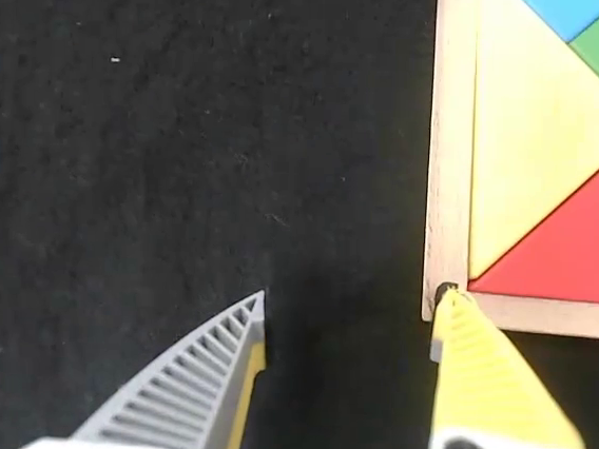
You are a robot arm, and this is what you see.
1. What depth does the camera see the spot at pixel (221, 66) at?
14.9 cm
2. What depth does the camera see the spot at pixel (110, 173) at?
14.5 cm
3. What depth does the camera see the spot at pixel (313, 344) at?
13.8 cm
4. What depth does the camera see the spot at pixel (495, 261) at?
13.9 cm
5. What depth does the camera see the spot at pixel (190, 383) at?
9.2 cm
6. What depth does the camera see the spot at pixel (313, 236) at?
14.2 cm
